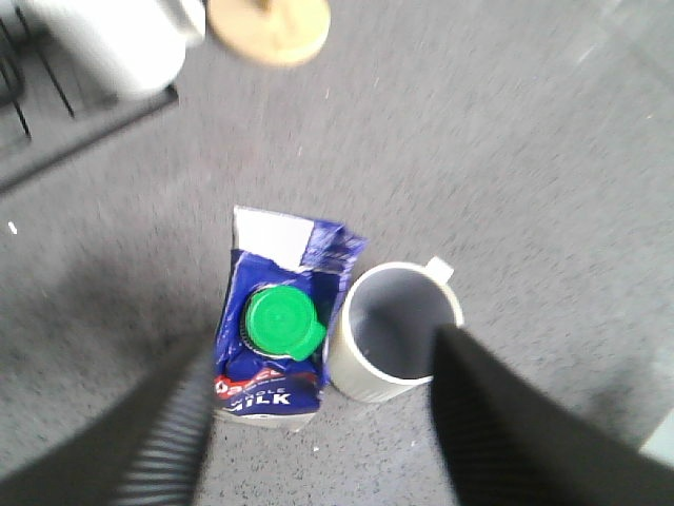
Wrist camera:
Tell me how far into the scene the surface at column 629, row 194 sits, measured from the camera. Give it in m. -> 0.549 m.
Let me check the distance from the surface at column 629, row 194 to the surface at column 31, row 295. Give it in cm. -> 57.3 cm.
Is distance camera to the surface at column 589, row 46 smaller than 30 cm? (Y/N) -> N.
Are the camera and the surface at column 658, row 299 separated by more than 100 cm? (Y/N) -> N.
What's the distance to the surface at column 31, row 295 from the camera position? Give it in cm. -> 41.0 cm.
